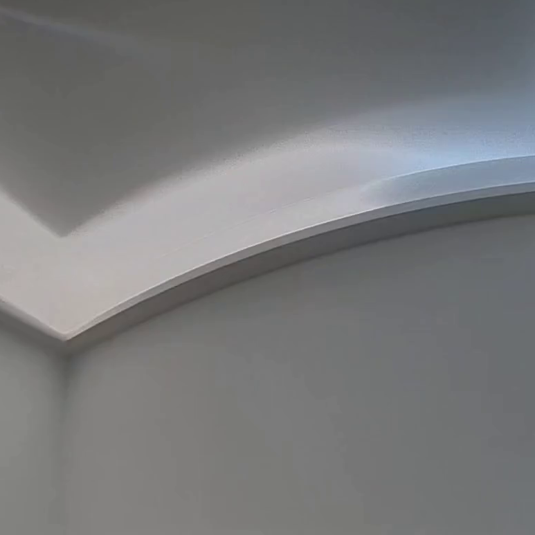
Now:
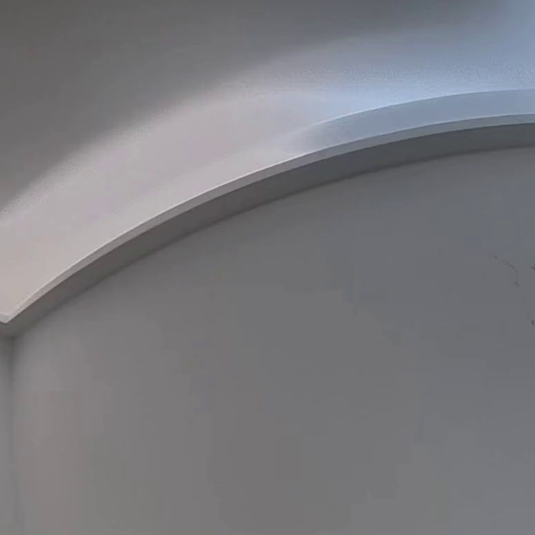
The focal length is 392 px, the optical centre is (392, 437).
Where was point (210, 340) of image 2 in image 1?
[277, 378]
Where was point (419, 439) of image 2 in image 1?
[475, 482]
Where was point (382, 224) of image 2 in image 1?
[444, 280]
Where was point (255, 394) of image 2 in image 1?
[320, 432]
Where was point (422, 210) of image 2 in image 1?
[480, 268]
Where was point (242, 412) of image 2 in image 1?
[307, 448]
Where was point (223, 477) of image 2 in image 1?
[284, 508]
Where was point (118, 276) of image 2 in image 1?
[184, 308]
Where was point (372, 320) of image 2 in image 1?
[435, 369]
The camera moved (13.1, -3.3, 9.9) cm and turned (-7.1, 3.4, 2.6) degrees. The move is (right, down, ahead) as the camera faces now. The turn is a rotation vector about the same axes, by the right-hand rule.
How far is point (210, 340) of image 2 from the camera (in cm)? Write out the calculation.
In image 1: (277, 378)
Lens distortion: too large to triangulate
Estimated depth ~ 140.8 cm
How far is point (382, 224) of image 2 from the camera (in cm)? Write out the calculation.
In image 1: (444, 280)
Lens distortion: too large to triangulate
Estimated depth ~ 138.3 cm
